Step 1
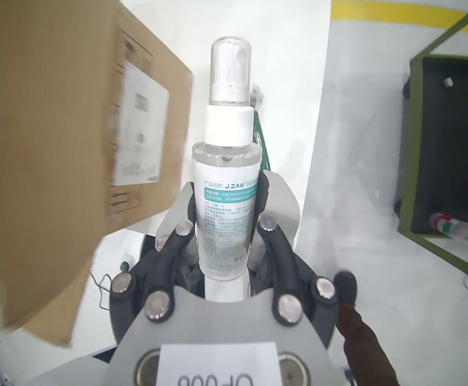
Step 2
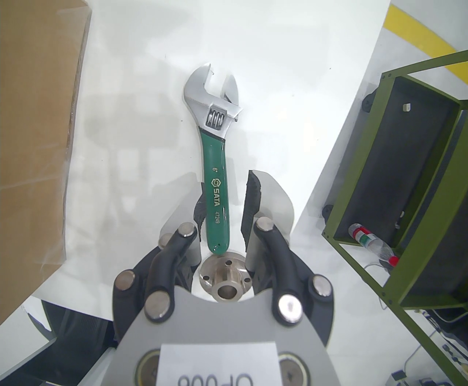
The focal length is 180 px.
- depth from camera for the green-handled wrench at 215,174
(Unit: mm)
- 138 millimeters
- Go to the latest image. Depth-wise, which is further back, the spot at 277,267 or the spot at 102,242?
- the spot at 102,242
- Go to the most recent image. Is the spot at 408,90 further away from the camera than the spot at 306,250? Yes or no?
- no
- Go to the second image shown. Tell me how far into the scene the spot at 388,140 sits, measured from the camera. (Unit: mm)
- 615 millimeters
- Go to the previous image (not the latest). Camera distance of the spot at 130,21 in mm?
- 162 millimeters
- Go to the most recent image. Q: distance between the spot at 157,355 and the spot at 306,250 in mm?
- 990 millimeters
